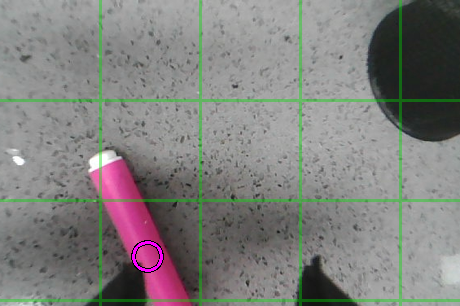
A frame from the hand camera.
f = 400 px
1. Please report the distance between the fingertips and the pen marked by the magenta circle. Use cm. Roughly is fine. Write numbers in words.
Seven centimetres.
